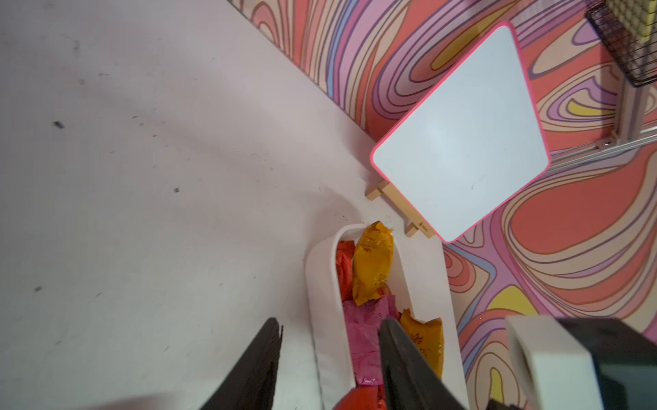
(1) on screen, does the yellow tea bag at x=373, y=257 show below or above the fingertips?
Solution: Above.
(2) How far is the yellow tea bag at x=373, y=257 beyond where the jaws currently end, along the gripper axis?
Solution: 18.8 centimeters.
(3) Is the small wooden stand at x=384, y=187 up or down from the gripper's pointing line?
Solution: Down.
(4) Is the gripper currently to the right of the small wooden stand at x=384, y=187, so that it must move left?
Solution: No.
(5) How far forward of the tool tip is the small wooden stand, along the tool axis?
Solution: 32.7 centimeters.
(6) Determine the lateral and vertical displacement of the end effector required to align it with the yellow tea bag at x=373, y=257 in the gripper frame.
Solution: Right 6.0 centimeters; down 11.8 centimeters.
